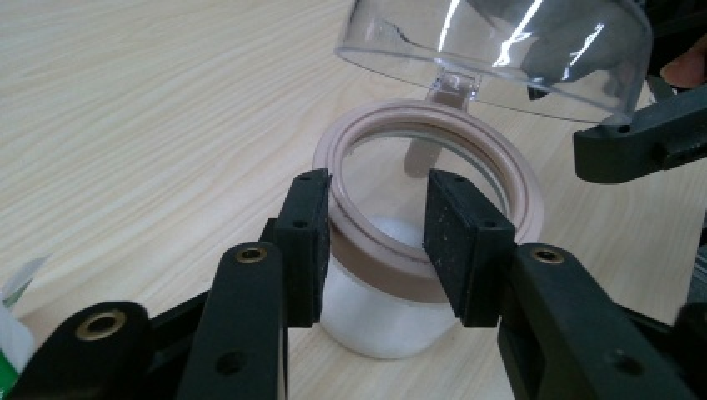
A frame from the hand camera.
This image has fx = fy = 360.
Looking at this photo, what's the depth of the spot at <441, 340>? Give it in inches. 7.3 in
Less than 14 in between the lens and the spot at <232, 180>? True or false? True
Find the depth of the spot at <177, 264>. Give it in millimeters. 191 mm
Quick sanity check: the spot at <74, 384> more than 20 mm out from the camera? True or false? True
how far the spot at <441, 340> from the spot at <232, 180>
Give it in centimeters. 15.3 cm
